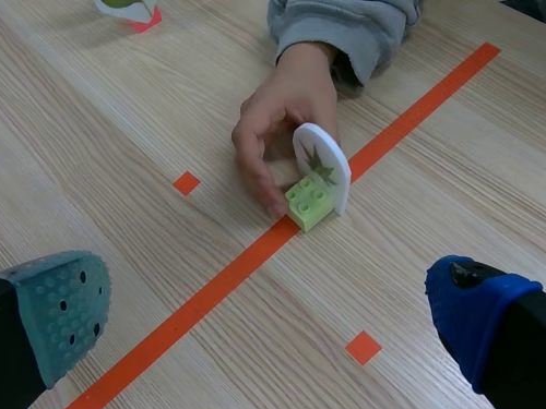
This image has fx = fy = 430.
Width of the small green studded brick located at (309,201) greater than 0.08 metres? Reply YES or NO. NO.
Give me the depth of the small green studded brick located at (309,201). It's about 35.2 centimetres away.
